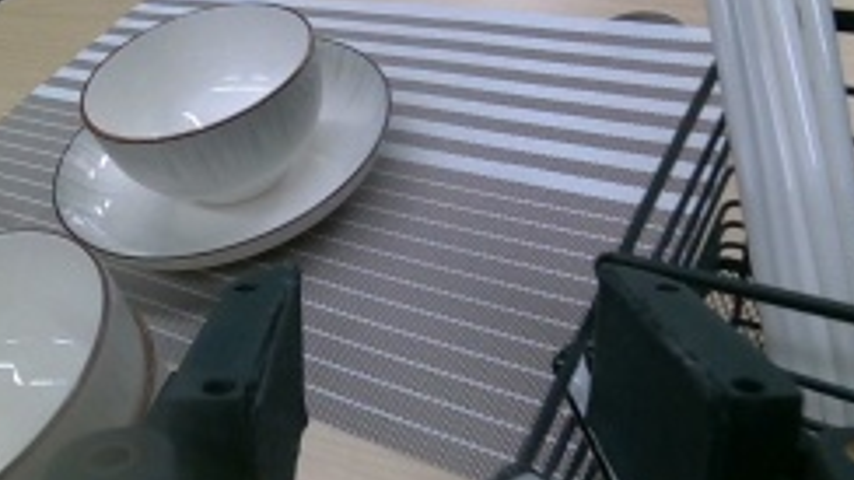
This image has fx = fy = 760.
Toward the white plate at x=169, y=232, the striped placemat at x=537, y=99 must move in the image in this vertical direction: down.
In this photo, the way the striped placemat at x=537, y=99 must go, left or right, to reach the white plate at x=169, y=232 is left.
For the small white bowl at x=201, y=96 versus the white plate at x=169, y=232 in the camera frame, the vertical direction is up.
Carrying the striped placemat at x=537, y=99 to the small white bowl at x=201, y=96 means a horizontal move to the left in the frame.
